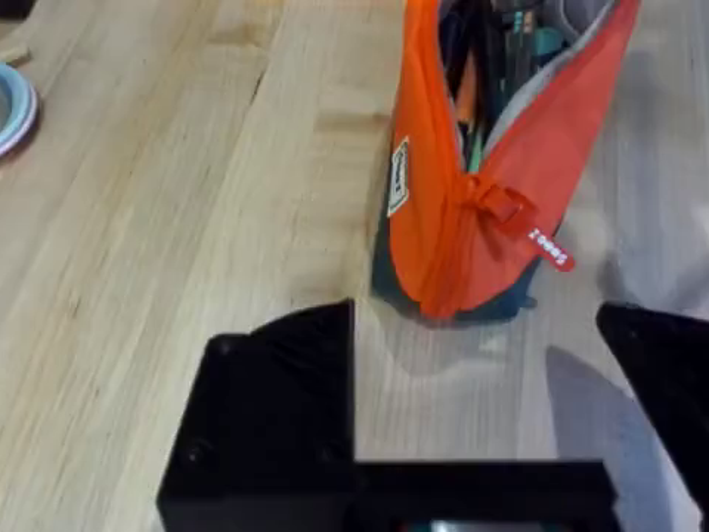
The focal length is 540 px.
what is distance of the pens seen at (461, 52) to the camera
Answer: It's roughly 31.1 centimeters from the lens.
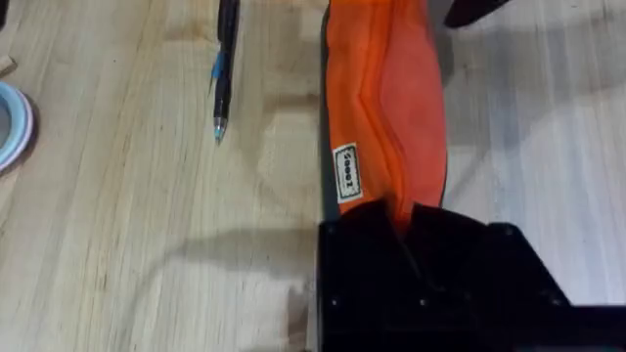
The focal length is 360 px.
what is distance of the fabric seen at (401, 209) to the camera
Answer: It's roughly 16.8 centimeters from the lens.
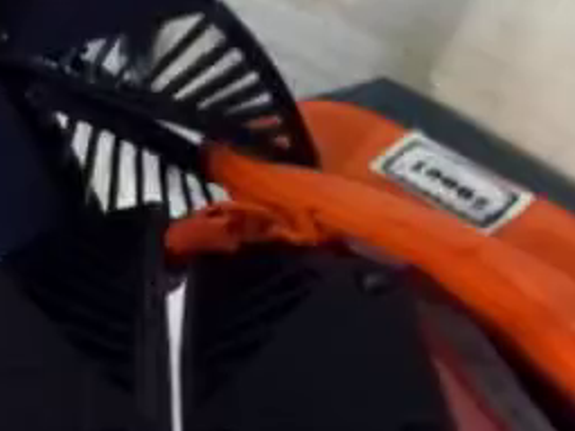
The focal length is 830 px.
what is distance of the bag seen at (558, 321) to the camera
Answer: It's roughly 18.0 centimeters from the lens.
